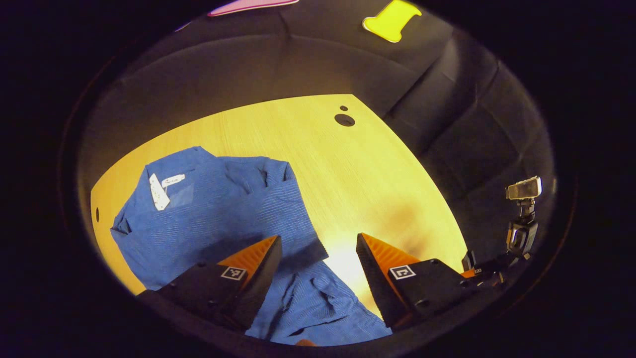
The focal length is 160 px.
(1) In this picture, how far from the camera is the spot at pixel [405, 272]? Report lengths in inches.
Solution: 2.7 inches
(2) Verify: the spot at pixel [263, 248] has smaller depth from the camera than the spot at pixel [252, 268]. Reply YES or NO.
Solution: NO
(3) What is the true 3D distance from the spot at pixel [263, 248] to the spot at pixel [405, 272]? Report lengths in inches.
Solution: 4.4 inches
